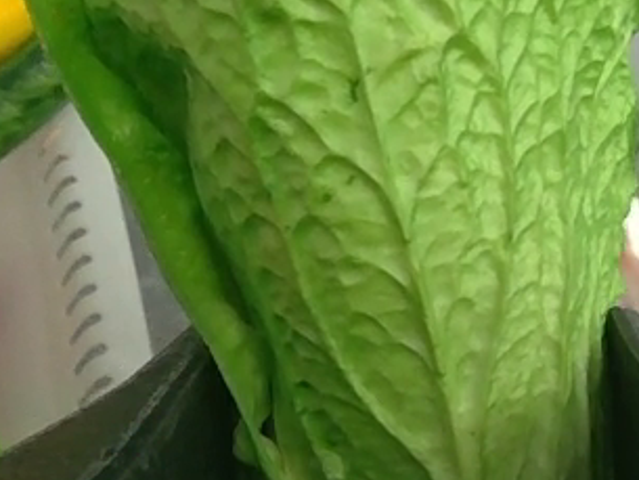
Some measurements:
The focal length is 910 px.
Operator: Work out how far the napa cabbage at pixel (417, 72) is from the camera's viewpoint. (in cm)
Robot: 9 centimeters
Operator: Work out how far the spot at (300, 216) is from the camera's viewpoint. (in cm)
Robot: 10 centimeters
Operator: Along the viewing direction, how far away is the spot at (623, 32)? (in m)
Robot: 0.11 meters
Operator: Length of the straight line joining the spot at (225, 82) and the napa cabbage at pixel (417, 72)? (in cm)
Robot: 2 centimeters
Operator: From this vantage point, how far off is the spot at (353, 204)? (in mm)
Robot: 95 millimeters
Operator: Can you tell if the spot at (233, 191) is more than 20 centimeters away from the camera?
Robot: no
